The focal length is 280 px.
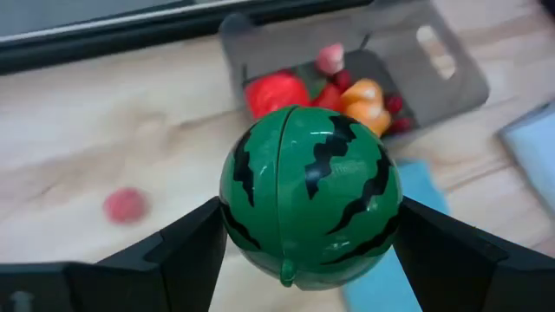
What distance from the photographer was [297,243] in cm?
7.8

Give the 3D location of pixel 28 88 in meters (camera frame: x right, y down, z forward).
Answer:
(-0.238, -0.066, 0.262)

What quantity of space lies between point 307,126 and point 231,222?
3.8 cm

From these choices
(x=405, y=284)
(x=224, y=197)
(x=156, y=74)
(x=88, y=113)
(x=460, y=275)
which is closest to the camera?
(x=460, y=275)

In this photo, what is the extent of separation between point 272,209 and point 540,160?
349 mm

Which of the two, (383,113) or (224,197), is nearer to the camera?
(224,197)

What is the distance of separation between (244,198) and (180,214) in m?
0.183

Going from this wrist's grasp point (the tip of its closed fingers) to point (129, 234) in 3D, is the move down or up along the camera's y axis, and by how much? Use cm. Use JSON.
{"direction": "down", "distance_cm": 4.4}

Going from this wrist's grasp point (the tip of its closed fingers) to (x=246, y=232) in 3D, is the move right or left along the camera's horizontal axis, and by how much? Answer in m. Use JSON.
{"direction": "left", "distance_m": 0.020}

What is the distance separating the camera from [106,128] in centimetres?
25.9

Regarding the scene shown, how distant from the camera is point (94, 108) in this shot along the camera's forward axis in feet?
0.867

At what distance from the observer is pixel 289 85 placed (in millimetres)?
235

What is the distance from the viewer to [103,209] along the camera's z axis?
0.236 m

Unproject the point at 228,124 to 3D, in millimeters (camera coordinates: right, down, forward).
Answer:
(-51, -34, 277)

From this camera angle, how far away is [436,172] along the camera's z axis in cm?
28.9

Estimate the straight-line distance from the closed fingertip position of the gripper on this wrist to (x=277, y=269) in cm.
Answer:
3.2

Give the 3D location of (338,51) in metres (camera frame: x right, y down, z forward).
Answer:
(0.061, -0.111, 0.291)

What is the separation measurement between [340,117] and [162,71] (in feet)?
0.827

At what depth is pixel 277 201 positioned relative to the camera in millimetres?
77

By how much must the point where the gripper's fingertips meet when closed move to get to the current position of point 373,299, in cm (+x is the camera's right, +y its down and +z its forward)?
(6.7, 9.7, 12.1)

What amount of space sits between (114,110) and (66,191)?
0.272 ft

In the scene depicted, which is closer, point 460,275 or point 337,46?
point 460,275

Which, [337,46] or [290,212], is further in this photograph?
[337,46]

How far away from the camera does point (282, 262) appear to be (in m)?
0.081

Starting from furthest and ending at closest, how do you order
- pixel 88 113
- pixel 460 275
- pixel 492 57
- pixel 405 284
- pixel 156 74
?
pixel 492 57, pixel 156 74, pixel 88 113, pixel 405 284, pixel 460 275

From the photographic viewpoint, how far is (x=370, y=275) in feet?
0.774

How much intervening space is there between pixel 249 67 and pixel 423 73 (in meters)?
0.177
